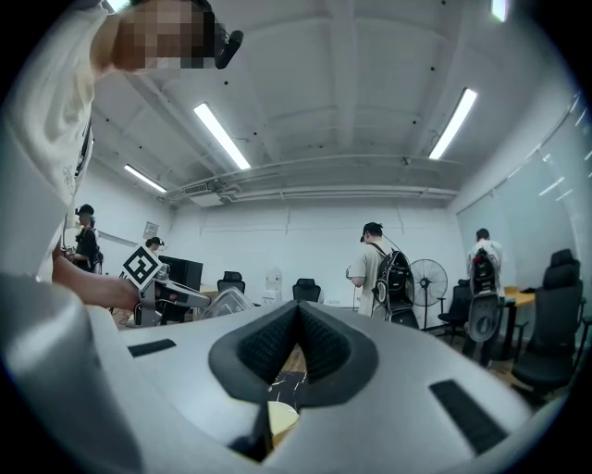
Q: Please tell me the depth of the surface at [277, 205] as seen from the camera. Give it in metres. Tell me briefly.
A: Approximately 3.22 metres.
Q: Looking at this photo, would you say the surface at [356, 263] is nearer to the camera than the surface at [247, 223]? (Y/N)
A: Y
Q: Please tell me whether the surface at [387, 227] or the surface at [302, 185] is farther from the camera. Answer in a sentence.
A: The surface at [302, 185] sits farther back.
